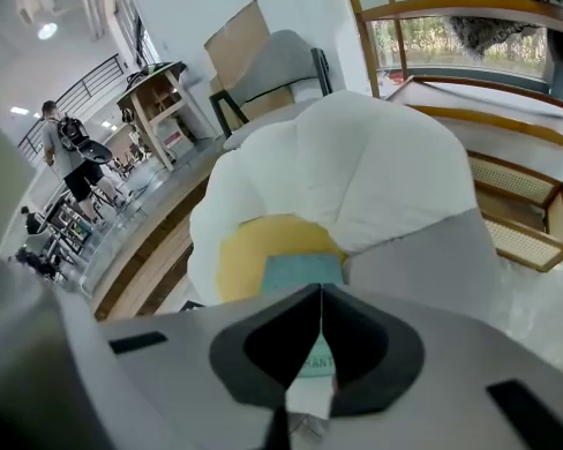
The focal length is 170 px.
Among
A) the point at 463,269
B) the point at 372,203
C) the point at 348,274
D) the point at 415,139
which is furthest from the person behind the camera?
the point at 348,274

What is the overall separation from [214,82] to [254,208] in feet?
4.308

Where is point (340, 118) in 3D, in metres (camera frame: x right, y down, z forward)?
(0.130, -0.248, 0.341)

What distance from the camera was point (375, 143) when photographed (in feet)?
0.964

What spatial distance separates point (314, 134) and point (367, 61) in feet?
0.744

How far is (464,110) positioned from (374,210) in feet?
0.967

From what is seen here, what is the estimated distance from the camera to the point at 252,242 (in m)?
0.583

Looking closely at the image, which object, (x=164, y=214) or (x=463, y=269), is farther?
(x=164, y=214)

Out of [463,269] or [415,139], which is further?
[415,139]

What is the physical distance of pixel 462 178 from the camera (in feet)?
0.595

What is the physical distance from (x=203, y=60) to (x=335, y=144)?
1.595m

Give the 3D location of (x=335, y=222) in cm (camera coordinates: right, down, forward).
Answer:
(15.1, -0.6, 48.1)

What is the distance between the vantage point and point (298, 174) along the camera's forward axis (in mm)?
498

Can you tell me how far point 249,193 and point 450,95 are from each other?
734 mm

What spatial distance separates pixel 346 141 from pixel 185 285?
3.546 feet

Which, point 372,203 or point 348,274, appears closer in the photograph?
point 372,203

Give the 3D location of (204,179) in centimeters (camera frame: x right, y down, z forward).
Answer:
(-56.1, -31.1, 122.9)

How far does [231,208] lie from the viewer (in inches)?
25.49

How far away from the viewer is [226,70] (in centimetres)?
95.2

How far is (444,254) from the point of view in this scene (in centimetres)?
20.0

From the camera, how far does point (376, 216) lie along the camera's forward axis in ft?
1.065

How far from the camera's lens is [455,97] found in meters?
0.250

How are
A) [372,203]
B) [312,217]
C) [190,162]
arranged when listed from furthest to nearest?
[190,162] → [312,217] → [372,203]
